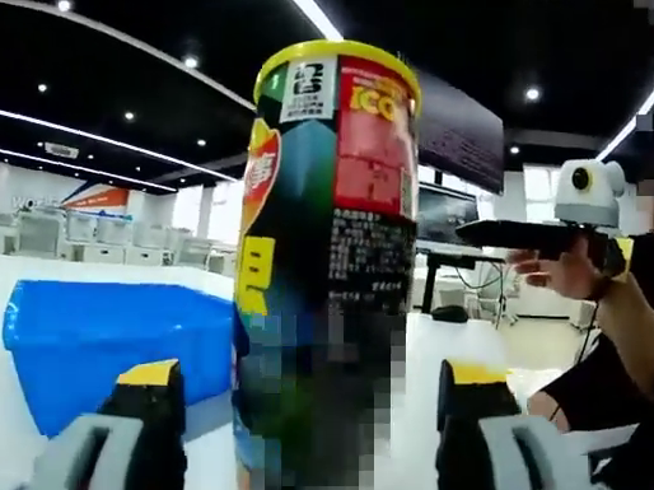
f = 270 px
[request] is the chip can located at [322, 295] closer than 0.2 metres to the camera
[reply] yes
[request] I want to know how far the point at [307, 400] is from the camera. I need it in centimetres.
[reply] 7 centimetres
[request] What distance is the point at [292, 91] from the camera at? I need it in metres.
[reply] 0.07 metres
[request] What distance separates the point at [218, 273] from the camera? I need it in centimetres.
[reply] 279 centimetres
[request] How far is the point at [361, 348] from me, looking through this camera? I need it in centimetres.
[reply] 7 centimetres
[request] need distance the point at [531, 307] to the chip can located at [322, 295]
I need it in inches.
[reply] 187 inches
